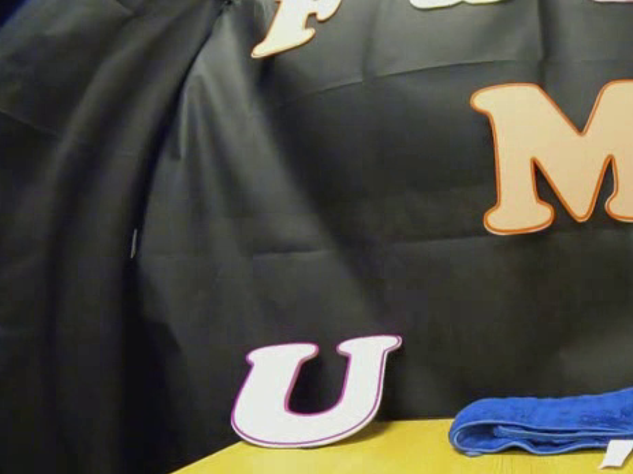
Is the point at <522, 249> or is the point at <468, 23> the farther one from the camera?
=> the point at <468, 23>
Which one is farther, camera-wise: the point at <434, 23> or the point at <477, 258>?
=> the point at <434, 23>
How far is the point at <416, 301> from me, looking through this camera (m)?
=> 0.841 m
